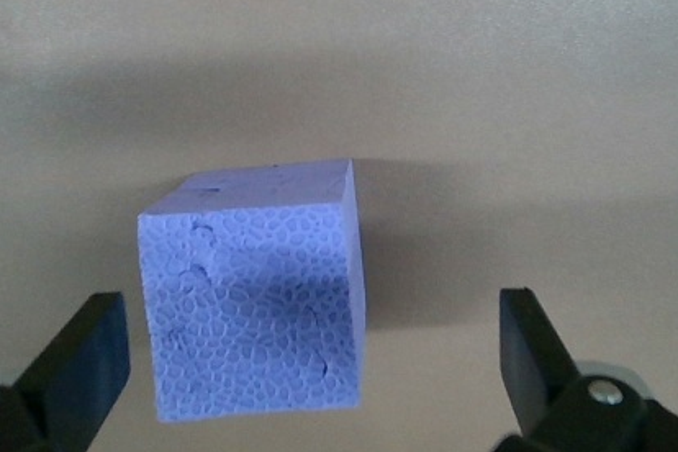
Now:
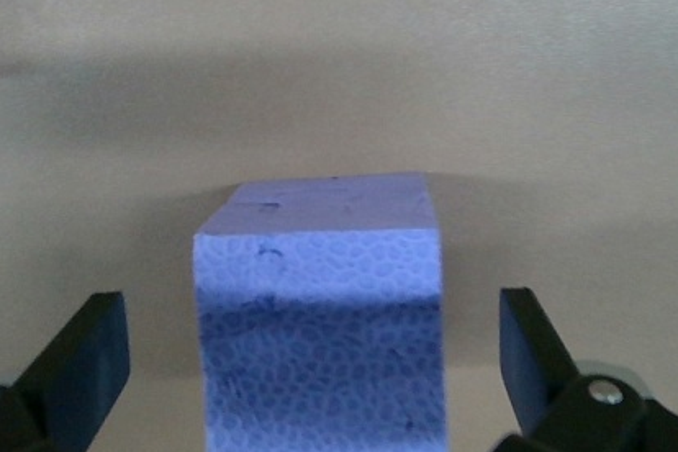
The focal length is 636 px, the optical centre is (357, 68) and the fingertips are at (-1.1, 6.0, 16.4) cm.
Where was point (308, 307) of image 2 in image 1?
[235, 273]
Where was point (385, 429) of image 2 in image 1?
[305, 374]
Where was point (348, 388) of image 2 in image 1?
[271, 340]
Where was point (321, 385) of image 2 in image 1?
[249, 338]
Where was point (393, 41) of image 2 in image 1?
[321, 44]
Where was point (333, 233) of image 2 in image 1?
[253, 209]
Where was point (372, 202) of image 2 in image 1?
[297, 184]
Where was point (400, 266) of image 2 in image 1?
[311, 235]
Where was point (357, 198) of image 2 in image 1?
[287, 182]
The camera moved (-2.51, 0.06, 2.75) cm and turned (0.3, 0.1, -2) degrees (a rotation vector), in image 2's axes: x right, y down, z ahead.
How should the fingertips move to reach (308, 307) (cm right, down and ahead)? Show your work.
Match in image 1: (235, 273)
Lens distortion: small
With the camera's turn undone = (235, 273) rotated by (-0.3, -0.1, 2) degrees = (226, 272)
Disparity in x = 226 − 308 = -82 px
Pixels from centre = 226 − 357 = -131 px
Depth = (focal length × move right − pixels from centre × move ahead) / disparity = (636 × (-2.51) − (-131) × 2.75) / (-82) = (-1596.36 − (-360.25)) / (-82) = -1236.11 / (-82) = 15.1 cm
Right of the camera = (x − centre x) × depth / focal length = (308 − 357) × 15.1 / 636 = -1.2 cm
Down from the camera = (y − centre y) × depth / focal length = (307 − 68) × 15.1 / 636 = 5.7 cm
Offset = (right, down, depth) − fingertips = (-1.2, 5.7, 15.1) − (-1.1, 6.0, 16.4) = (-0.1, -0.3, -1.3) cm
Between the fingers? yes
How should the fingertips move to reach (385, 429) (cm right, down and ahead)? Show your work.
Match in image 1: (305, 374)
Lens distortion: small
With the camera's turn undone = (305, 374) rotated by (-0.3, -0.1, 2) degrees = (293, 376)
Disparity in x = 293 − 385 = -92 px
Pixels from centre = 293 − 357 = -64 px
Depth = (focal length × move right − pixels from centre × move ahead) / disparity = (636 × (-2.51) − (-64) × 2.75) / (-92) = (-1596.36 − (-176)) / (-92) = -1420.36 / (-92) = 15.4 cm
Right of the camera ≈ 0.7 cm
Down from the camera ≈ 8.9 cm
Offset = (right, down, depth) − fingertips = (0.7, 8.9, 15.4) − (-1.1, 6.0, 16.4) = (1.8, 2.9, -1.0) cm
Between the fingers? no
